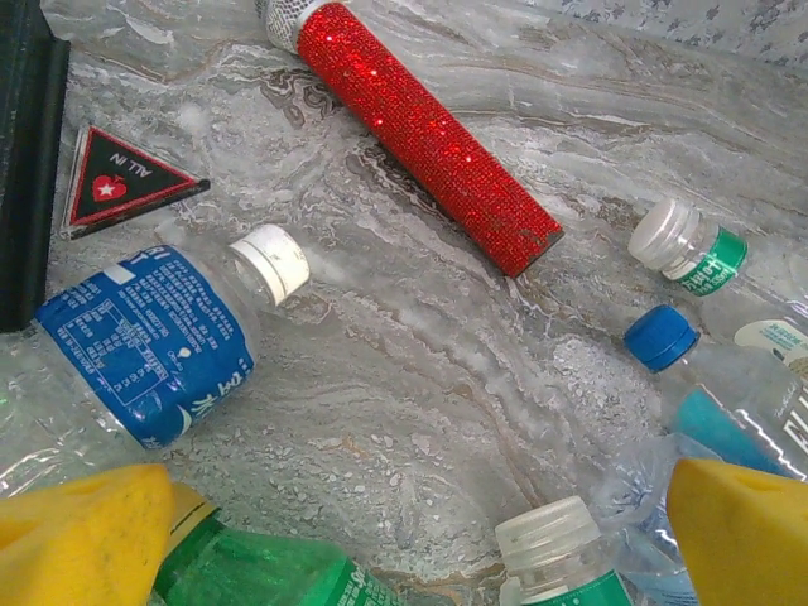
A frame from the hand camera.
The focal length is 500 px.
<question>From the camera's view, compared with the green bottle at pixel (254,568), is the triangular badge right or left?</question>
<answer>left</answer>
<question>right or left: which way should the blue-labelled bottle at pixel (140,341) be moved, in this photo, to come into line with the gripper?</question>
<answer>right</answer>
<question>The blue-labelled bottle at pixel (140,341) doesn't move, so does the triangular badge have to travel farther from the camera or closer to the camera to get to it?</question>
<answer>closer</answer>
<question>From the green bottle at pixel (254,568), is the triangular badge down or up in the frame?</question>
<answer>up</answer>
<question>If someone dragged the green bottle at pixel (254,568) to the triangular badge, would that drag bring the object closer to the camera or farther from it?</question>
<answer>farther</answer>
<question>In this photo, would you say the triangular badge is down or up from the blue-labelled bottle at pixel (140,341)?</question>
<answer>up</answer>
